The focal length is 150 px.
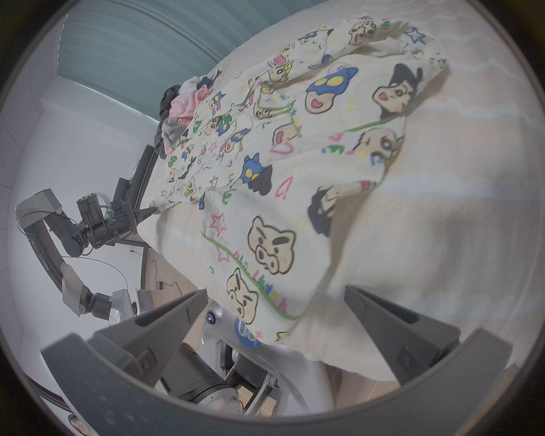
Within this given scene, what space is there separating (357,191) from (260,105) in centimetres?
17.5

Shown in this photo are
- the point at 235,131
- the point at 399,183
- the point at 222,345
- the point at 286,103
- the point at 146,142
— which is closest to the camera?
the point at 399,183

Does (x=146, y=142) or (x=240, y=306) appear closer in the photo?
(x=240, y=306)

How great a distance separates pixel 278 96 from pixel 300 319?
0.242 meters

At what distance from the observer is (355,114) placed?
94 millimetres

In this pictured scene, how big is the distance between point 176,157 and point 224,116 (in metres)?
0.251

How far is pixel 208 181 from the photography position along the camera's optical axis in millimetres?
216

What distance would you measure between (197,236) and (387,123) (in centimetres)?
25.9

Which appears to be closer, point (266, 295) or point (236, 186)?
point (266, 295)

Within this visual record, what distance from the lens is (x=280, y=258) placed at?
0.111 metres

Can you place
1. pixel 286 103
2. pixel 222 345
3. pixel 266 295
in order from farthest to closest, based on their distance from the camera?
pixel 222 345 → pixel 286 103 → pixel 266 295

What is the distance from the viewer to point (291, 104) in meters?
0.136

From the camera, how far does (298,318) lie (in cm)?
10.1

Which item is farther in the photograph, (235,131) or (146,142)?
(146,142)

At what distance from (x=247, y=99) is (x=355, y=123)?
0.680 ft

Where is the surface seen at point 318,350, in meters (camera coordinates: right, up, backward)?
(0.038, -0.107, -0.091)

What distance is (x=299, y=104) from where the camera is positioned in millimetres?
126

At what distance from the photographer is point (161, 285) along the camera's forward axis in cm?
136.7

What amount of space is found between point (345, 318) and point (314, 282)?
0.113 ft

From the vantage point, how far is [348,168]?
0.089 metres

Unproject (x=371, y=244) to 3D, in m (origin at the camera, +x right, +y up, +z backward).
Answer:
(0.062, -0.016, -0.081)

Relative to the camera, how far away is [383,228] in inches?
3.08

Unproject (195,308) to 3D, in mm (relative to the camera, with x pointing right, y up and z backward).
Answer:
(-47, -55, -76)
